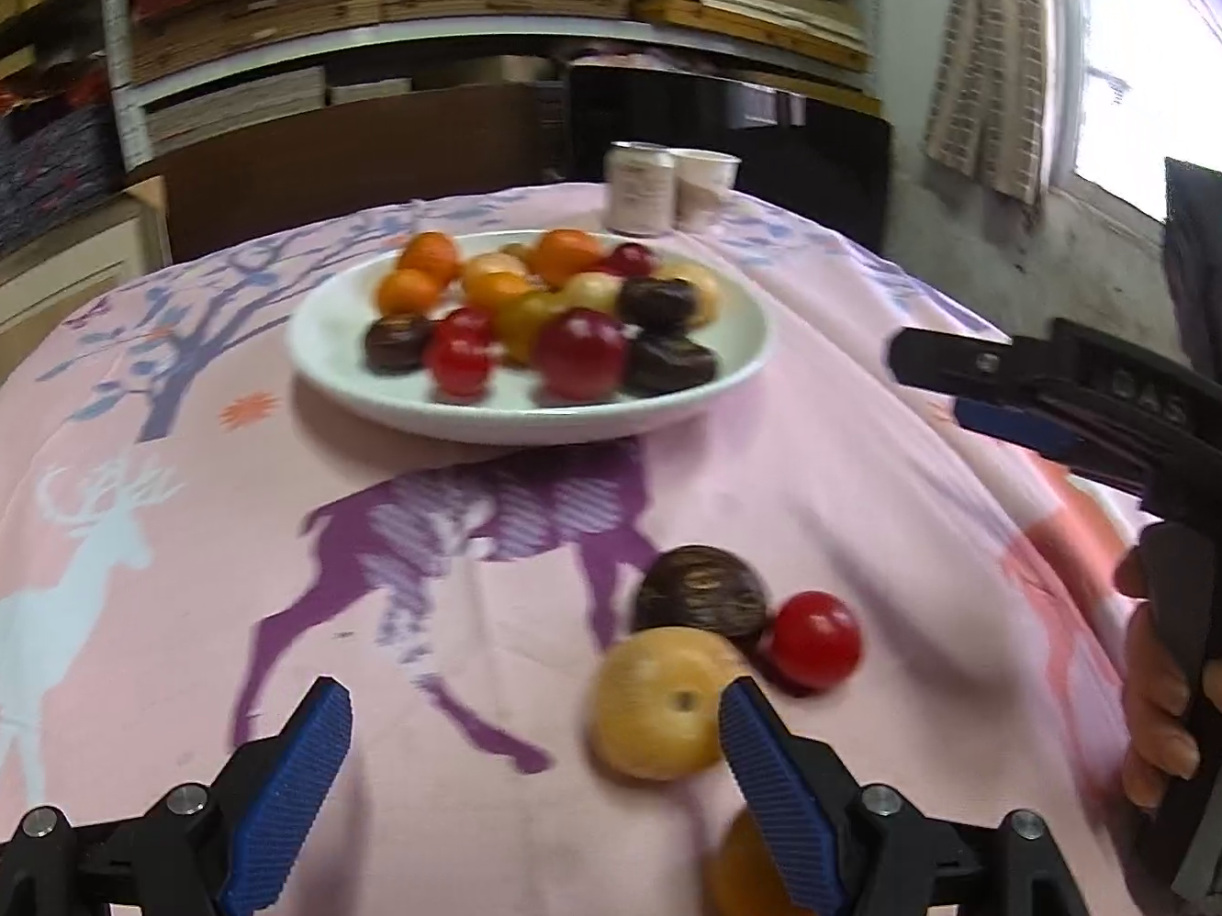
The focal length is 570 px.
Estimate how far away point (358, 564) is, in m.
0.195
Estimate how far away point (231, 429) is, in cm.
25.8
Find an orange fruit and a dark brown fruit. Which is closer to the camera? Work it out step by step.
Orange fruit: pixel (754, 882), depth ≈ 9.7 cm
Dark brown fruit: pixel (699, 590), depth ≈ 15.8 cm
Depths: 9.7 < 15.8
Answer: orange fruit
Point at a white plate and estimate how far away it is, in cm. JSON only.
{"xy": [341, 350], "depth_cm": 27.9}
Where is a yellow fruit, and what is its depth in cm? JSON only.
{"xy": [657, 703], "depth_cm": 12.6}
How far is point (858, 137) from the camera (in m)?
1.035
